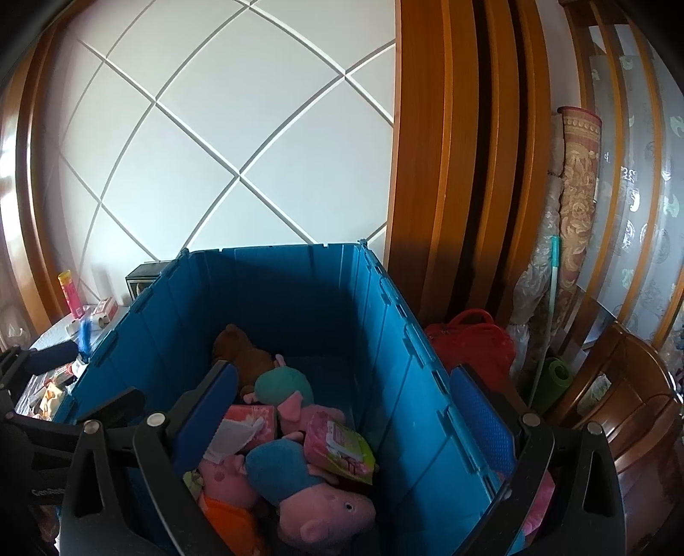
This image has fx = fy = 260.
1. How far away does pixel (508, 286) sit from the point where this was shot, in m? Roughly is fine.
The depth is 0.75 meters.
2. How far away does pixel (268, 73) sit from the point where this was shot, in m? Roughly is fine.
The depth is 0.53 meters.
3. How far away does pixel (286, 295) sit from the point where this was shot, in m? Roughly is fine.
The depth is 0.59 meters.
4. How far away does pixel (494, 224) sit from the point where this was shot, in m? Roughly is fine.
The depth is 0.64 meters.
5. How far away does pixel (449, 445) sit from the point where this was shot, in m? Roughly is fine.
The depth is 0.18 meters.
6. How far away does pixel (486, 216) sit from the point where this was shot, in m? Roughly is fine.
The depth is 0.64 meters.
